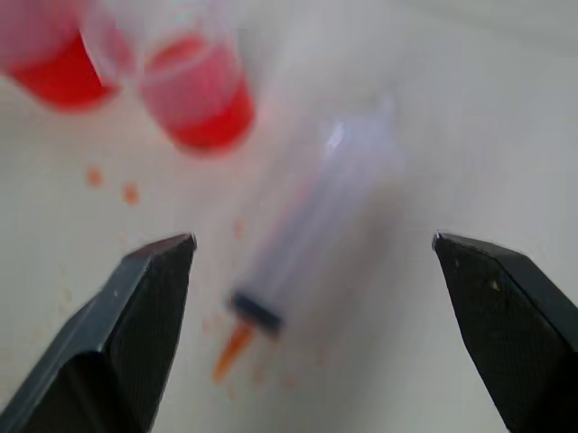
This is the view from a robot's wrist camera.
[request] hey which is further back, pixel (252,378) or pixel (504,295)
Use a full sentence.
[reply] Of pixel (252,378) and pixel (504,295), the one farther from the camera is pixel (252,378).
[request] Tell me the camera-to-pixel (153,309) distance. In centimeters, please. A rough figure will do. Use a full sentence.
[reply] The camera sees pixel (153,309) at a depth of 7 centimetres.
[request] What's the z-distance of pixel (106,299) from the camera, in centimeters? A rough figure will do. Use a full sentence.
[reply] Looking through the camera, pixel (106,299) is about 6 centimetres away.
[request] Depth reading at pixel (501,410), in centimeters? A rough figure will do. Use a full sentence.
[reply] The distance from the camera to pixel (501,410) is 7 centimetres.
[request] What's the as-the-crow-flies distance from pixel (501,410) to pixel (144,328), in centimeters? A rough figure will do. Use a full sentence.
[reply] Going straight from pixel (501,410) to pixel (144,328) covers 7 centimetres.
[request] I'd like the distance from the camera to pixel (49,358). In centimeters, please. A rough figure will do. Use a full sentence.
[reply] Along the camera's viewing axis, pixel (49,358) is 6 centimetres out.
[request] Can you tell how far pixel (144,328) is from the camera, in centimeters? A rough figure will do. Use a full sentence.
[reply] Pixel (144,328) is at a depth of 7 centimetres.
